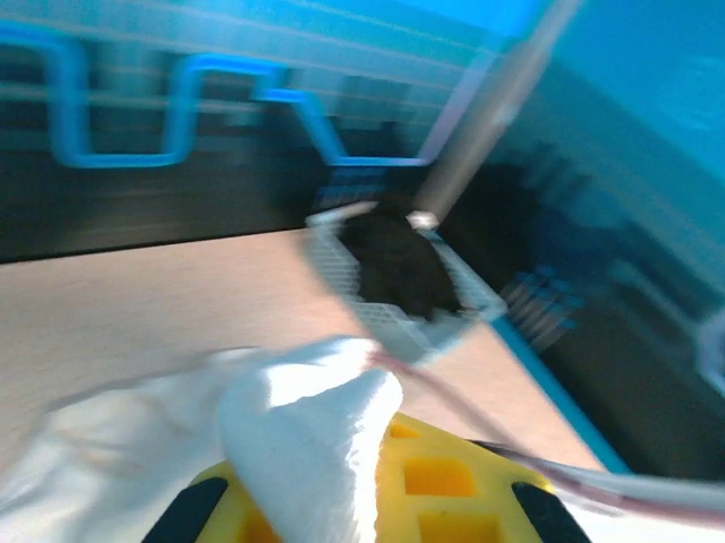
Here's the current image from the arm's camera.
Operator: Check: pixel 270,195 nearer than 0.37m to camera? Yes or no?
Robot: no
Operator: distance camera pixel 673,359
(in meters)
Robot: around 0.658m
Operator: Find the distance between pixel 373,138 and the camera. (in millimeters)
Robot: around 736mm
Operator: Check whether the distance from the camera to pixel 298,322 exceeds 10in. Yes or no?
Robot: yes
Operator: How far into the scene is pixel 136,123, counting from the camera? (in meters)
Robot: around 0.506m
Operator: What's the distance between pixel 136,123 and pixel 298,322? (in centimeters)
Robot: around 33.6cm
